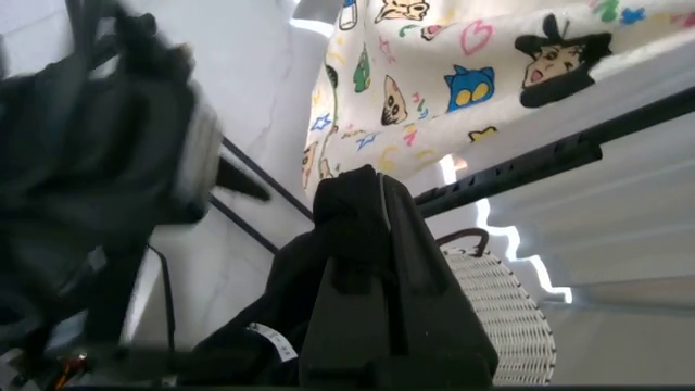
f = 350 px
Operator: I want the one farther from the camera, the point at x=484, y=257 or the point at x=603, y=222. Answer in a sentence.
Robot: The more distant is the point at x=603, y=222.
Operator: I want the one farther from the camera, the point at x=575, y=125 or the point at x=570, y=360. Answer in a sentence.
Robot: The more distant is the point at x=570, y=360.
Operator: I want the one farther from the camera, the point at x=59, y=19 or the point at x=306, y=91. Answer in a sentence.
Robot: The more distant is the point at x=306, y=91.
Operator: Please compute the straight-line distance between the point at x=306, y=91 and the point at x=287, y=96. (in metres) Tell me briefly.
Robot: 0.073m or so.
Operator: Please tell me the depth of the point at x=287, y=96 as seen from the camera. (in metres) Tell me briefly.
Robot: 1.083m or so.
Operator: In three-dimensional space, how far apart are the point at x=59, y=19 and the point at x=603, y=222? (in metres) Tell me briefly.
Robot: Somewhere around 1.623m.
